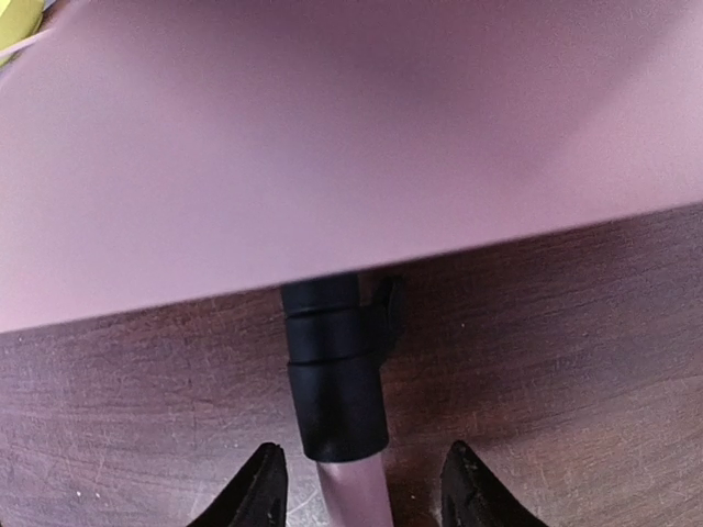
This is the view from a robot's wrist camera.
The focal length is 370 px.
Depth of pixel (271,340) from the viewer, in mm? 142 millimetres
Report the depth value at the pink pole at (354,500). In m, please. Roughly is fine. 0.09 metres
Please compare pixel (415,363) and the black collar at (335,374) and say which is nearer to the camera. the black collar at (335,374)
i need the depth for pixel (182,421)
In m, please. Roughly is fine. 0.14 metres
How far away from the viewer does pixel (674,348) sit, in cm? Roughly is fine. 11 centimetres
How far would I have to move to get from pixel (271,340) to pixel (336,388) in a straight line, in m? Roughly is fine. 0.06 metres
